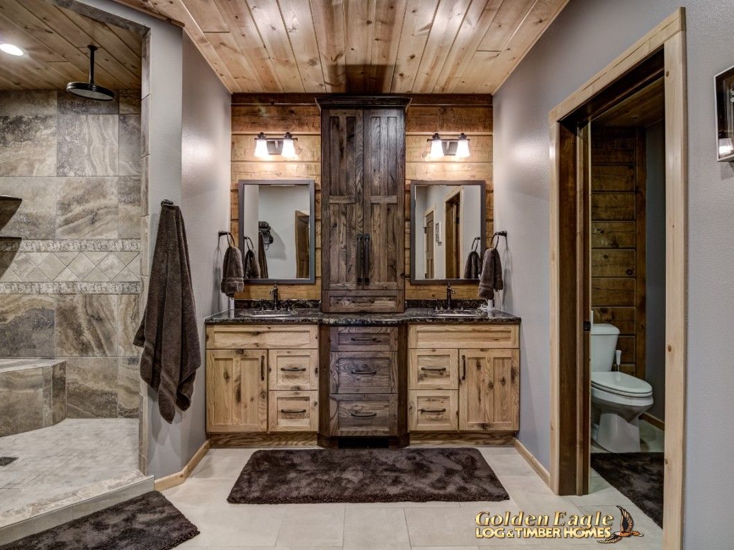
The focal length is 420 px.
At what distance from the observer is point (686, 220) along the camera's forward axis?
4.50 ft

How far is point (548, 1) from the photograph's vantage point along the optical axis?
7.31 feet

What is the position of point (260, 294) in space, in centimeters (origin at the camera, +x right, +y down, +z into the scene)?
(-89, 17, 349)

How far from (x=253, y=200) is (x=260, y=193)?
85mm

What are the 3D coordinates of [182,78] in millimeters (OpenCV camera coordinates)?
(-1089, -1161, 2465)

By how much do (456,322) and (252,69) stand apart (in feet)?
7.71

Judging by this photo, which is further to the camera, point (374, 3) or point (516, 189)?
point (516, 189)

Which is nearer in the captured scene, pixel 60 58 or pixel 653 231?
pixel 60 58

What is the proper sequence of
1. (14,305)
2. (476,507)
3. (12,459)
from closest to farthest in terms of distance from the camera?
(476,507)
(12,459)
(14,305)

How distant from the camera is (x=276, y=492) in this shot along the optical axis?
7.49 ft

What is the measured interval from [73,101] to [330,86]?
6.61ft

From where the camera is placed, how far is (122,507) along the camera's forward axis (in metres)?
2.15

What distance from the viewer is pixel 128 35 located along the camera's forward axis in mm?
2494

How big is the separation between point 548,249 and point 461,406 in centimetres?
121

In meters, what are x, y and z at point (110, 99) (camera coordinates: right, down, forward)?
(-1.82, -1.25, 2.98)

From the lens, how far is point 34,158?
10.7 feet

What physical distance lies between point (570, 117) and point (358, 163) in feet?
4.82

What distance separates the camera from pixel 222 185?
3.25 m

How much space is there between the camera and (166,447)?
2.37 metres

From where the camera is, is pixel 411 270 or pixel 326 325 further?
pixel 411 270

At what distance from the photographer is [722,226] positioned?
4.06 feet

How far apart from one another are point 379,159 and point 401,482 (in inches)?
86.5

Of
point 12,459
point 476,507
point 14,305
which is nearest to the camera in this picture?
point 476,507
